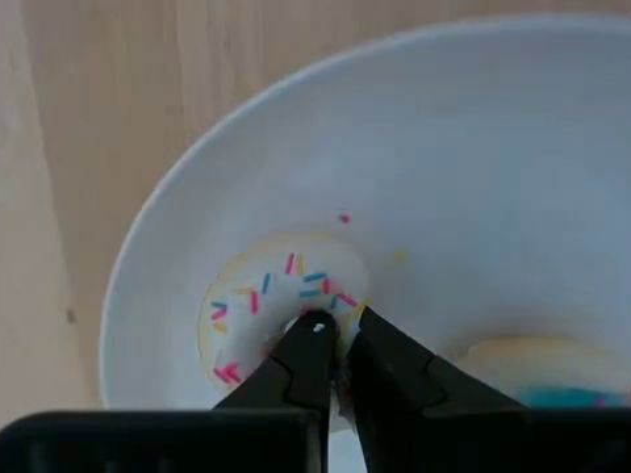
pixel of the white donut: <278, 305>
